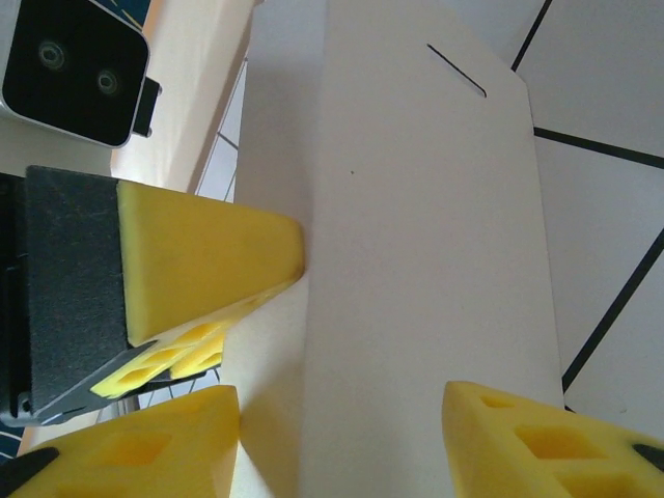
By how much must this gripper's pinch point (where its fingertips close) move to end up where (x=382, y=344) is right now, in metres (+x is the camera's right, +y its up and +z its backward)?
(0.011, 0.012, -0.009)

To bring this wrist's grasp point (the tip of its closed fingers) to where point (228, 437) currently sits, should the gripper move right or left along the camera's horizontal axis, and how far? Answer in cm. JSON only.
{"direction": "left", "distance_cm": 2.4}

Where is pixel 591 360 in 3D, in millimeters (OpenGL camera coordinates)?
(101, -42, -158)

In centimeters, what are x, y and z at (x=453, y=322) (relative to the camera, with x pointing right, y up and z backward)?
(3.7, -2.1, -12.5)

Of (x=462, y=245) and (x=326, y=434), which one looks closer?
(x=326, y=434)

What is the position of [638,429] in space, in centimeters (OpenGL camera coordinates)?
(10.8, -6.2, -14.3)

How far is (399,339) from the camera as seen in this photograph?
107 mm

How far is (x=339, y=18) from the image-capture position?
0.365 feet

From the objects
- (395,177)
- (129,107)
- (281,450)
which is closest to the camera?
(281,450)

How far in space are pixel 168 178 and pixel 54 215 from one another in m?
0.607

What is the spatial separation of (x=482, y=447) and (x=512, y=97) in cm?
16.9

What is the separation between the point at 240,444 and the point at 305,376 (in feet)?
0.078

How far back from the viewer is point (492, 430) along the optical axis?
67mm

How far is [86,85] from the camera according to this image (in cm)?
13.3

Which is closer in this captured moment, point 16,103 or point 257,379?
point 257,379

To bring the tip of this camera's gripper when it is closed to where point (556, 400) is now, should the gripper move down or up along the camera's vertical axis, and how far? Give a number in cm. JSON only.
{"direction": "down", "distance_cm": 2.4}

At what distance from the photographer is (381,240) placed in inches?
4.23

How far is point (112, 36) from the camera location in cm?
13.7

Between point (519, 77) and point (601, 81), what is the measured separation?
0.122 feet

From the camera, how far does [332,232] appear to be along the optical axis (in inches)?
3.82

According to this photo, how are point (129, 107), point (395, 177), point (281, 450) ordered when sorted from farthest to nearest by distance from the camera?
point (129, 107)
point (395, 177)
point (281, 450)

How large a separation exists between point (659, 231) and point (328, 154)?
132 mm

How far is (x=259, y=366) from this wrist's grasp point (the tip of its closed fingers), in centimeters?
2.0

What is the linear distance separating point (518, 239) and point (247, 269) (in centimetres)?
12.0

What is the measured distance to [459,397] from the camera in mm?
82

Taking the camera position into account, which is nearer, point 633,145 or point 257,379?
point 257,379

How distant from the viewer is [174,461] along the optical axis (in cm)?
6.1
